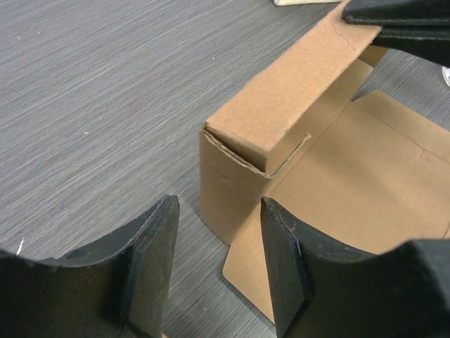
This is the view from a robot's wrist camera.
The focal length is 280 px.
### Is my end effector aligned on the paper box at (260, 120) inside 4 centimeters? (Y/N)
N

